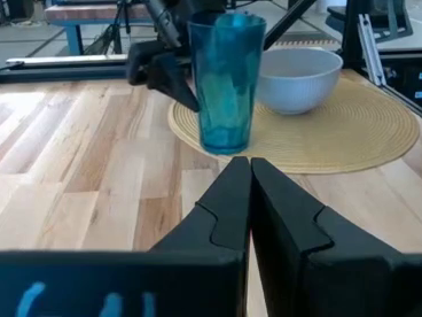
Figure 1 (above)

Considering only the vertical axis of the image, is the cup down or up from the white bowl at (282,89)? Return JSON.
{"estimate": "up"}
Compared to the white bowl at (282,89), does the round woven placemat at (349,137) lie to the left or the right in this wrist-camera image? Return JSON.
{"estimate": "right"}
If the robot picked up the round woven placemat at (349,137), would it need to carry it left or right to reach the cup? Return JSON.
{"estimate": "left"}
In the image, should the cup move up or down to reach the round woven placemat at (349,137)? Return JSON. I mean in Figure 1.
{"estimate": "down"}
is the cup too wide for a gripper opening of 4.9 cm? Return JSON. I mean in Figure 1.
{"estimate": true}
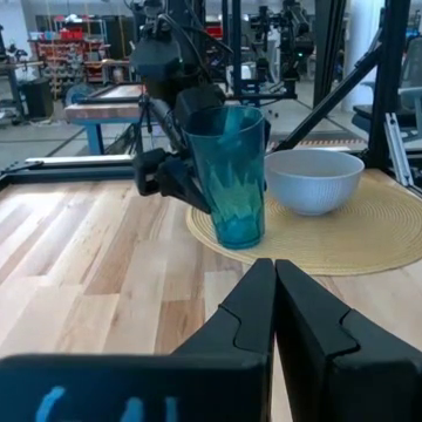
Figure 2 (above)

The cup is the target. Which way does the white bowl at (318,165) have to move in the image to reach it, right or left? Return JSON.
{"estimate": "left"}
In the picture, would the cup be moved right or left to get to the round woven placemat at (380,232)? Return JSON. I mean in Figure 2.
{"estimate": "right"}
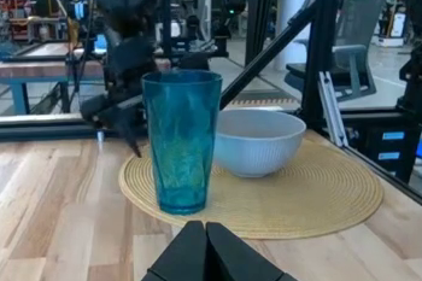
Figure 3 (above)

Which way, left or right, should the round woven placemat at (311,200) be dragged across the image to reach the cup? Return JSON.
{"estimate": "left"}
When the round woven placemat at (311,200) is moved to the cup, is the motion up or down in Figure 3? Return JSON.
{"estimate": "up"}
